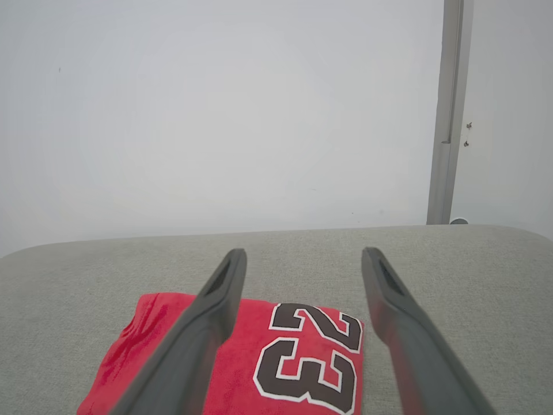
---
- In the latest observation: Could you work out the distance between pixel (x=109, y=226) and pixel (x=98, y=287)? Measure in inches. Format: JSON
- {"result_in": 18.4}
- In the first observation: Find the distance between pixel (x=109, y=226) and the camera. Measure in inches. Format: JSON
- {"result_in": 33.9}
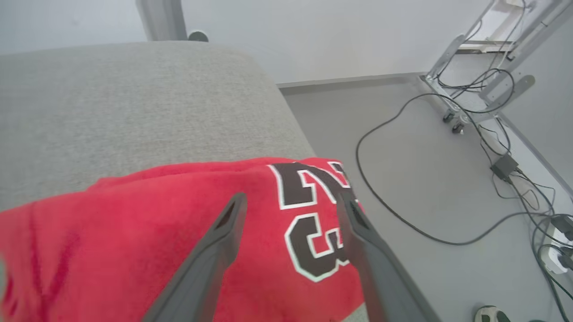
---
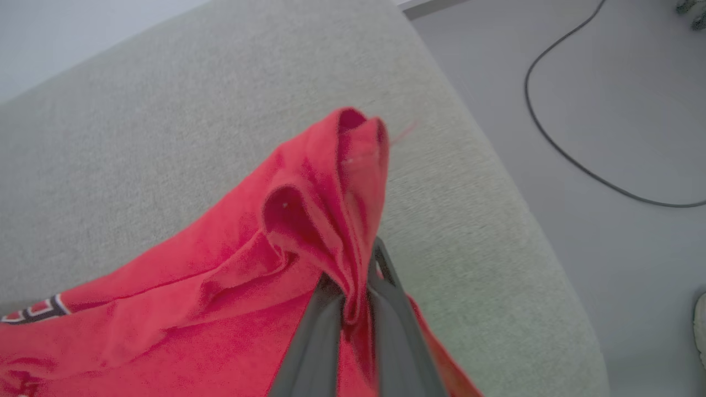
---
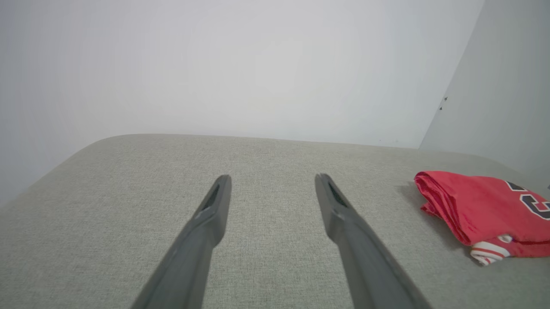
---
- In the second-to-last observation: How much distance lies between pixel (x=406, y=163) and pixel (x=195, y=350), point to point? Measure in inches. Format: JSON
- {"result_in": 8.2}
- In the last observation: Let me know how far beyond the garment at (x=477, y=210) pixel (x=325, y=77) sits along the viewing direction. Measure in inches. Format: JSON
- {"result_in": 16.1}
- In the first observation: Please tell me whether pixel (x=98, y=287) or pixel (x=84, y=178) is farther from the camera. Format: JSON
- {"result": "pixel (x=84, y=178)"}
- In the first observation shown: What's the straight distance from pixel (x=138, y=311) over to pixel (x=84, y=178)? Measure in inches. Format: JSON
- {"result_in": 25.0}
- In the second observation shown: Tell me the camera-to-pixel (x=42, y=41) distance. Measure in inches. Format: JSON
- {"result_in": 15.0}
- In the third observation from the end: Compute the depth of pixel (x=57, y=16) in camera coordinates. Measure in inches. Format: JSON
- {"result_in": 14.6}
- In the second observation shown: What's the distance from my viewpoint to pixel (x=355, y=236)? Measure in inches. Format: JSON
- {"result_in": 3.2}
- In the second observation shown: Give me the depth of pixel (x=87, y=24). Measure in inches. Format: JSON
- {"result_in": 15.8}
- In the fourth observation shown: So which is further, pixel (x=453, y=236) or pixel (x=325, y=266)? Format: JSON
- {"result": "pixel (x=453, y=236)"}
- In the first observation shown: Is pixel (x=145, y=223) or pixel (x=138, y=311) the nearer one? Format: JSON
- {"result": "pixel (x=138, y=311)"}
